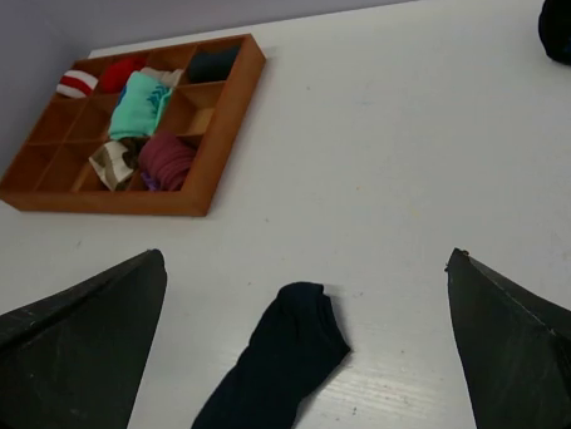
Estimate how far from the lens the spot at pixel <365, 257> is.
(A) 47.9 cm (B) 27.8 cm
(A)
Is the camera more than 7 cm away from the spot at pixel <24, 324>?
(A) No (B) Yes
(B)
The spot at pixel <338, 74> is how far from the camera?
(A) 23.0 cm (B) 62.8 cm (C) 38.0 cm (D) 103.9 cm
(B)
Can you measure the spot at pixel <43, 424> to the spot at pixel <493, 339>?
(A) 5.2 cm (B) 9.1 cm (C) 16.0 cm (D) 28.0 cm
(B)
